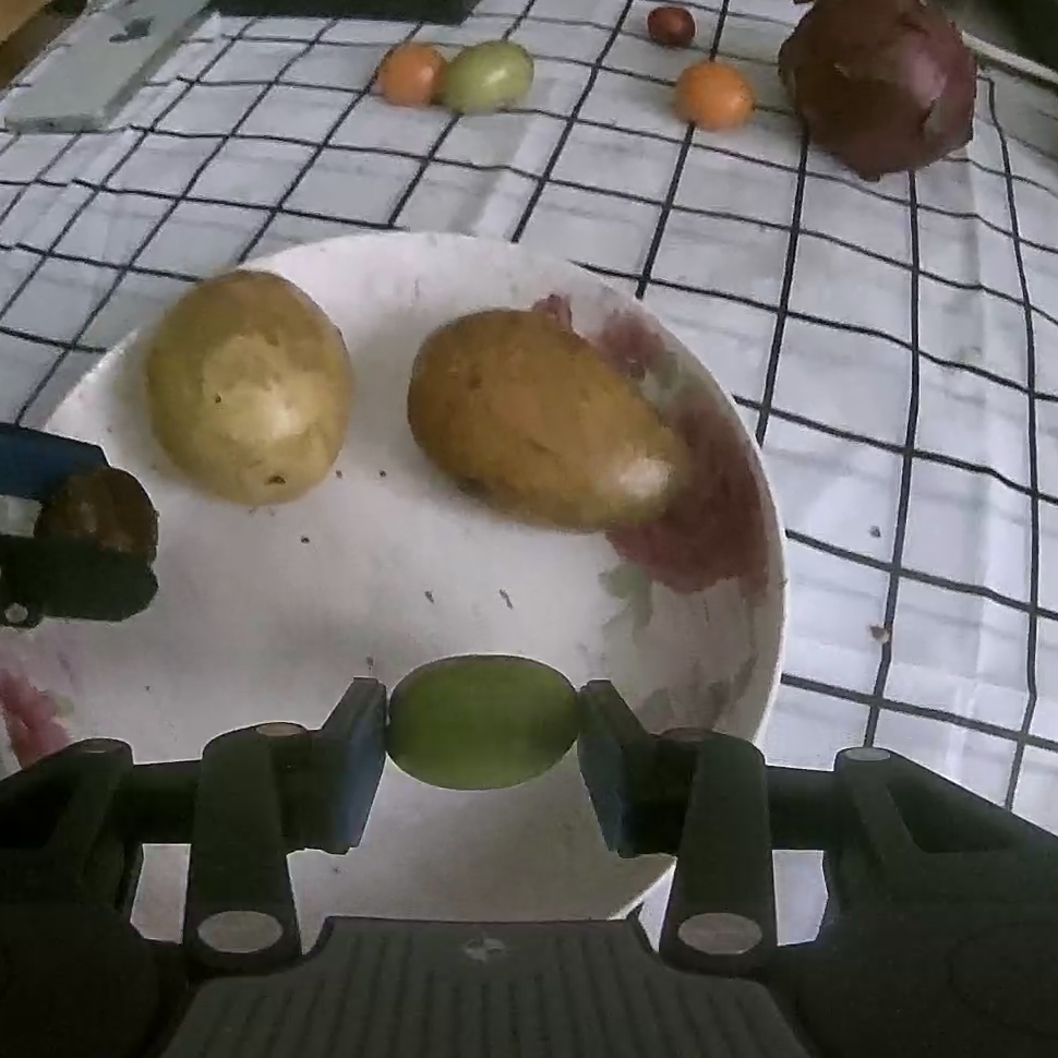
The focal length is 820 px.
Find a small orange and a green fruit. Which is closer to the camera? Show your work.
Small orange: pixel (713, 94), depth ≈ 27.9 cm
Green fruit: pixel (478, 720), depth ≈ 13.3 cm
Depths: 13.3 < 27.9
Closer to the camera: green fruit
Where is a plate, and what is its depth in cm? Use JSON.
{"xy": [381, 572], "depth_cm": 21.1}
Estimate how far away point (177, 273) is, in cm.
27.7
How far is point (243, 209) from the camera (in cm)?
28.9
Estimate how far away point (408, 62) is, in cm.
29.8
